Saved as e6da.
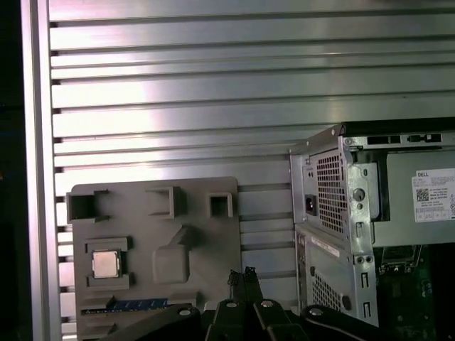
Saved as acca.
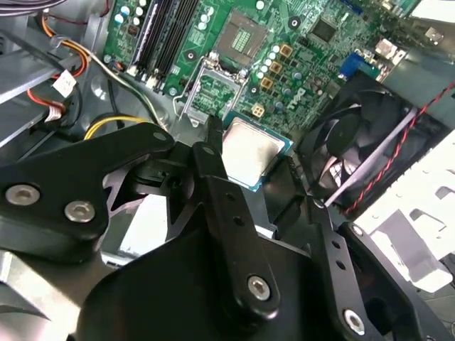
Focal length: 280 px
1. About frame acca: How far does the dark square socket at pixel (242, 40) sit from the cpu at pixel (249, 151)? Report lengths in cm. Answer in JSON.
{"value_cm": 17.2}
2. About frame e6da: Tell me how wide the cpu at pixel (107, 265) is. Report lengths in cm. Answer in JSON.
{"value_cm": 3.5}
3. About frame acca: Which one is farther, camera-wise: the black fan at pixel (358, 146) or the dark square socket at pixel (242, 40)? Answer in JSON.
{"value": "dark square socket"}
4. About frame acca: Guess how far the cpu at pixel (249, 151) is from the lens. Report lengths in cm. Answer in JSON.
{"value_cm": 14.8}
